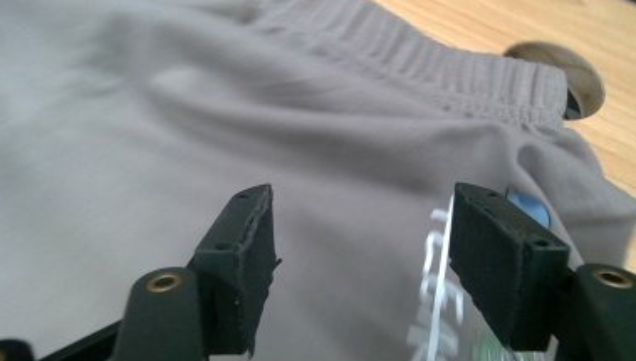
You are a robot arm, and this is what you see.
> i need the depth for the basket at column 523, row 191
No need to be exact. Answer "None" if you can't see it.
None
> What's the z-distance of the spot at pixel column 601, row 167 from the camera? No need to be exact.
around 15 cm
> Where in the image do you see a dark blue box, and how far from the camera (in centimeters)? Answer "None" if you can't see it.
None
> Estimate how far from the lens the spot at pixel column 406, row 37 is. No need to be exact.
around 18 cm
